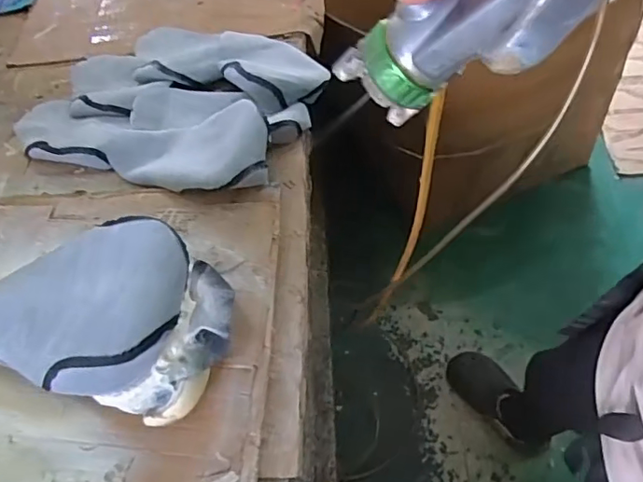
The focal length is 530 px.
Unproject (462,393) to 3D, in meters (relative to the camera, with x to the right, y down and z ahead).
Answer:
(0.366, 0.397, 1.381)

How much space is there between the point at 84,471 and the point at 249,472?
0.197 m

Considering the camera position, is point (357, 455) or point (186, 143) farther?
point (357, 455)

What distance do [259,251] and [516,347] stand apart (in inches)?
37.27

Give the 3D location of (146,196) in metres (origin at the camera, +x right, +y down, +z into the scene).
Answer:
(-0.276, -0.070, 0.837)

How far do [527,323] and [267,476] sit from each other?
1046 mm

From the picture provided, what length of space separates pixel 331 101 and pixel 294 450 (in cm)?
97.7

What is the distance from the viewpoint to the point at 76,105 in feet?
3.335

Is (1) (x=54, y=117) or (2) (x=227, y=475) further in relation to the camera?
(1) (x=54, y=117)

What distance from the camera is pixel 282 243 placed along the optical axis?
77.3 centimetres

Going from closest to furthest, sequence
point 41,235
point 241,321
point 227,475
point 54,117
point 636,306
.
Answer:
point 636,306 → point 227,475 → point 241,321 → point 41,235 → point 54,117

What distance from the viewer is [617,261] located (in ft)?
4.910

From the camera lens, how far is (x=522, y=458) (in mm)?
1272

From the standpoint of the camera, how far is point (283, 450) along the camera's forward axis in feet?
2.116

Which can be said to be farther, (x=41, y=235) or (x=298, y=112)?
(x=298, y=112)

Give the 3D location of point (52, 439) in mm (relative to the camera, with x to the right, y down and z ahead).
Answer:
(-328, 243, 648)

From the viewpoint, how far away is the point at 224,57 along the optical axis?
1035mm

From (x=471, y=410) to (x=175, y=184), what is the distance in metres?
0.961

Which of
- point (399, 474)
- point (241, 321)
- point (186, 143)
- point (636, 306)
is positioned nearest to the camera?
point (636, 306)

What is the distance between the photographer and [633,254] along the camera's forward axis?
4.910ft

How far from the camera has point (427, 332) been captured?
1475 mm

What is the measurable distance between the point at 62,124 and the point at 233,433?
700mm

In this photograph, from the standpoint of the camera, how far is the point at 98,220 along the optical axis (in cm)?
82.8
